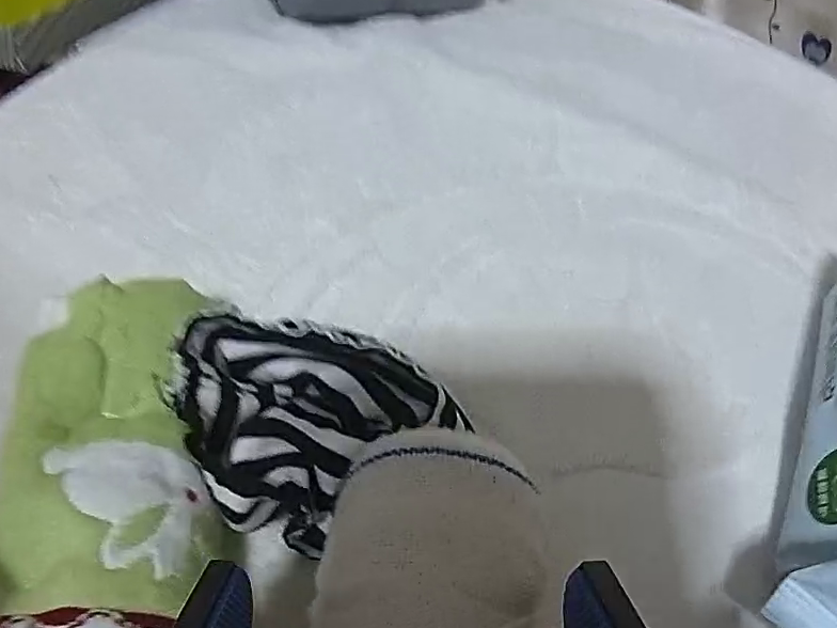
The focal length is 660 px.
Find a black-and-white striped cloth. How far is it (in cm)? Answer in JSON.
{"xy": [278, 404], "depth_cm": 15.1}
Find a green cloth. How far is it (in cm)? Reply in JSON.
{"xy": [106, 515], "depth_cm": 13.0}
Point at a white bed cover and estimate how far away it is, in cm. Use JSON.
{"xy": [574, 192], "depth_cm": 24.4}
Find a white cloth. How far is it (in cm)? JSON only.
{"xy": [432, 578], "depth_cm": 11.3}
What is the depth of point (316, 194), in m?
0.242
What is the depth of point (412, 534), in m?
0.118
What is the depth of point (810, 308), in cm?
21.3
